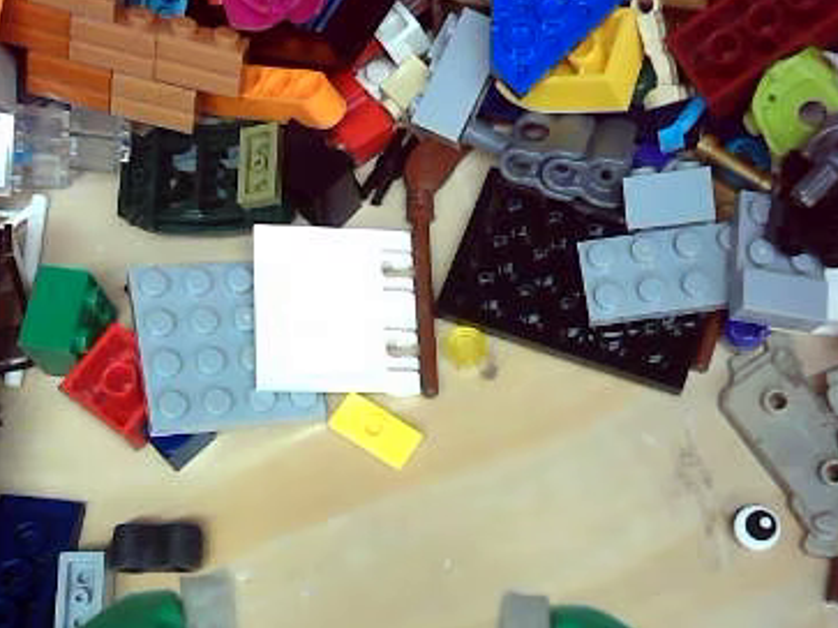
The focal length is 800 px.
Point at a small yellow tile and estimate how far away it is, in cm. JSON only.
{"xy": [375, 430], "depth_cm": 19.6}
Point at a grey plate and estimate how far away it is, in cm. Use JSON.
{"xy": [201, 340], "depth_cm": 19.4}
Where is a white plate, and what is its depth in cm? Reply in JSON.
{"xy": [335, 308], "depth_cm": 19.5}
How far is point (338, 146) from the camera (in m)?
0.202
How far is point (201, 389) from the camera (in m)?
0.193
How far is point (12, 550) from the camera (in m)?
0.191
